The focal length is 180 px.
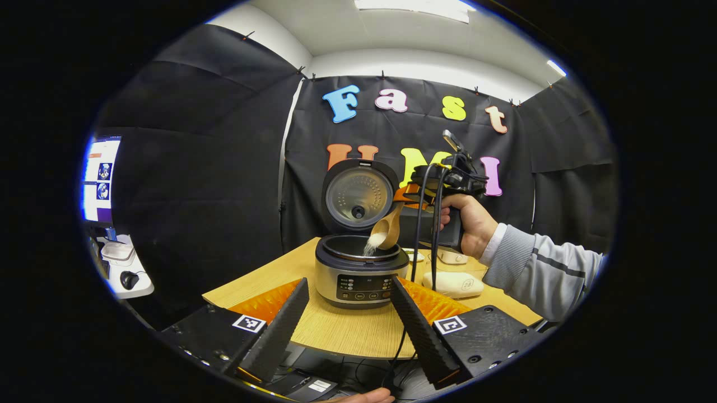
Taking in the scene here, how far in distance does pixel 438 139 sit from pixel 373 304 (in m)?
1.048

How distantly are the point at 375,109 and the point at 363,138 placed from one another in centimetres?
25.7

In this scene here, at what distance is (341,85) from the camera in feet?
3.358

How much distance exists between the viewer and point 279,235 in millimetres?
1079

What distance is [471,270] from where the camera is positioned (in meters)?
0.547

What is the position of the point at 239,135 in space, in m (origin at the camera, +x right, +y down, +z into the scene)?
(-0.595, -0.388, 0.697)

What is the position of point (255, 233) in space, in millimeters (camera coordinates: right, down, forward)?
(-582, 192, 887)

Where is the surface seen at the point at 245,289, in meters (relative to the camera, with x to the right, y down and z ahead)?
(-0.284, 0.248, 0.336)

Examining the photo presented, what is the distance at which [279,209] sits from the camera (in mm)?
1068

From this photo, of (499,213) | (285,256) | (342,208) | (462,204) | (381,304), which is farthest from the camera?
(499,213)

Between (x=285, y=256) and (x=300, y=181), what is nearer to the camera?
(x=285, y=256)

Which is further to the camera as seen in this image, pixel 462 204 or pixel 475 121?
pixel 475 121

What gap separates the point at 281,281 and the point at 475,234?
47.8 cm

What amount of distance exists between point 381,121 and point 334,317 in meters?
1.135

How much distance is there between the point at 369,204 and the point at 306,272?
1.040ft

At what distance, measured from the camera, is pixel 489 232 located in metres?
0.208

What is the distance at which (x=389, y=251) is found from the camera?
40.8 centimetres

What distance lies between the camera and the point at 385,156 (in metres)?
1.014

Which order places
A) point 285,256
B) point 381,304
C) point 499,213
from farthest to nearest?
point 499,213 → point 285,256 → point 381,304

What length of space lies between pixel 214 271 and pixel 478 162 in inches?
64.87

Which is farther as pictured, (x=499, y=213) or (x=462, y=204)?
(x=499, y=213)

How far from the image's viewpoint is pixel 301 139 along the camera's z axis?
1.044m

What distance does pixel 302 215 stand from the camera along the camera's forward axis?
107.0 cm
